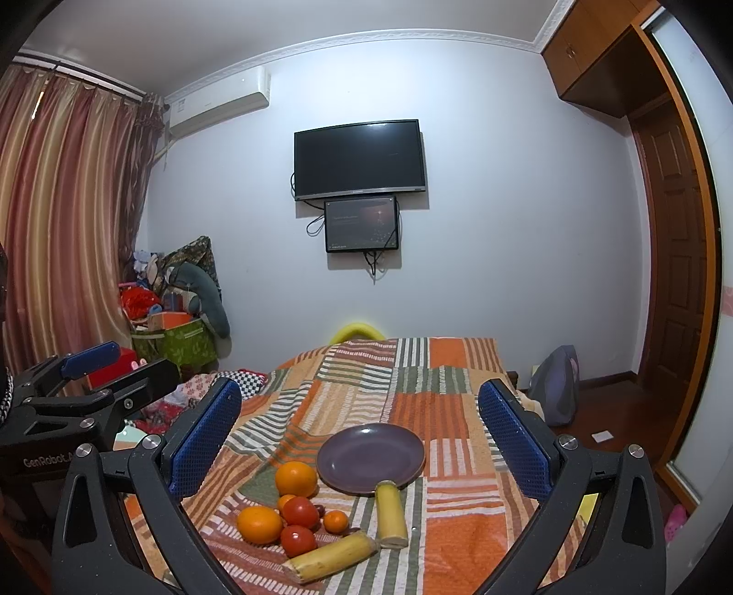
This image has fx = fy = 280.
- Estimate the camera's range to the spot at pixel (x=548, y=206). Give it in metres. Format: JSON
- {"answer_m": 1.34}
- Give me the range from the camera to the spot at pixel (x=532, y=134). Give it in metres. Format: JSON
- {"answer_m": 1.28}
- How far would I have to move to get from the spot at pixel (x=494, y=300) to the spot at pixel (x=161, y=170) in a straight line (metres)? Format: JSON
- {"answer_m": 2.59}
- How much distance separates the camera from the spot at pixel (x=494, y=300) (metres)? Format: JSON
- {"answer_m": 1.49}
